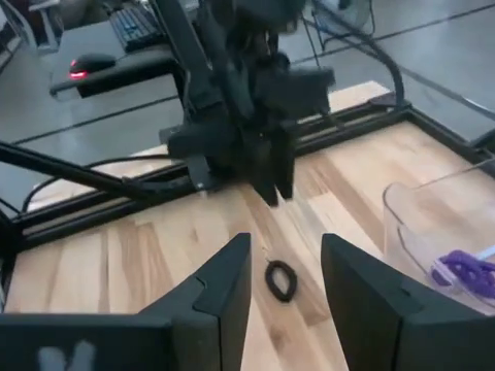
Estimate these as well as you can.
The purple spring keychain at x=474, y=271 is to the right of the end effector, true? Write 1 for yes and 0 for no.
1
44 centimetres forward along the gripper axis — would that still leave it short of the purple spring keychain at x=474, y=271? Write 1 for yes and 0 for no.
0
